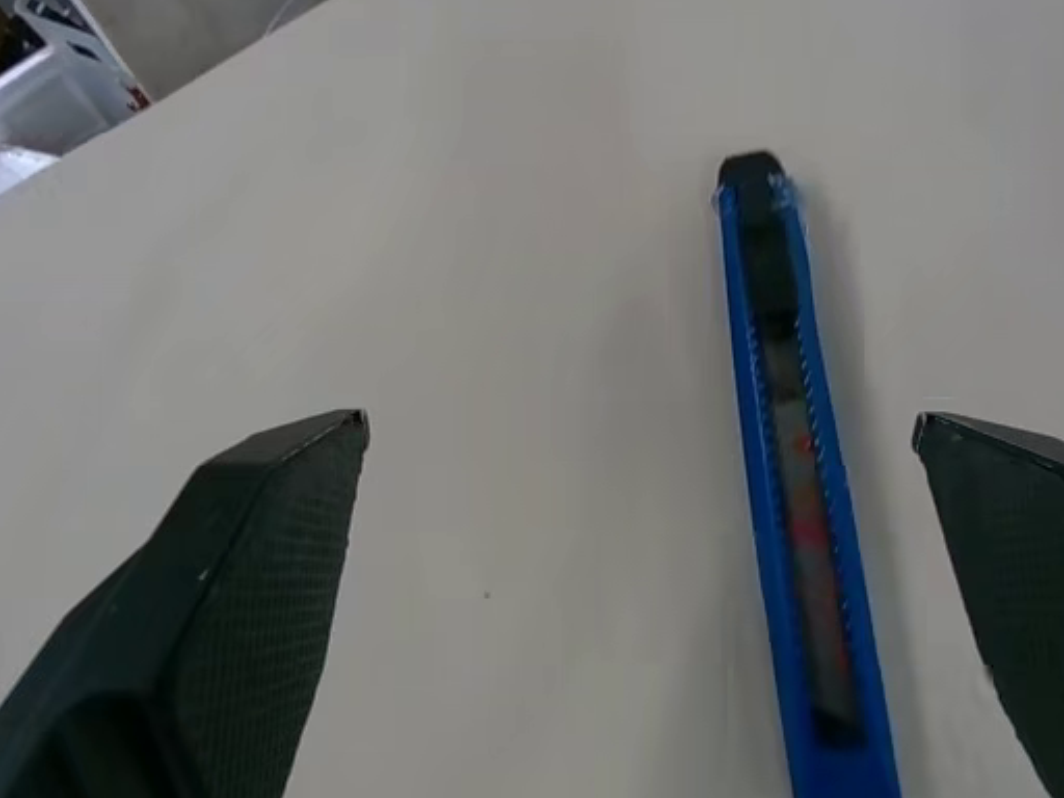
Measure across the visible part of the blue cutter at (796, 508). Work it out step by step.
Physical span ≈ 1.7 cm
Edge pixels: (751, 516), (850, 499)
Span in the image = √((850 − 751)² + (516 − 499)²) = 100 px
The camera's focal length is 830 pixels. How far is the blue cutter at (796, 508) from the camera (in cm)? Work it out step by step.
Distance from the camera = focal length × physical span / span in the image = 830 × 1.7 / 100 = 14.1 cm
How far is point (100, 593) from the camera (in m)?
0.064
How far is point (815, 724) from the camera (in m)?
0.122
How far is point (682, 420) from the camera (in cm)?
15.8
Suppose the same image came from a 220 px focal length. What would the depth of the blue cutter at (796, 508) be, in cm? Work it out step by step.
Distance from the camera = focal length × physical span / span in the image = 220 × 1.7 / 100 = 3.7 cm
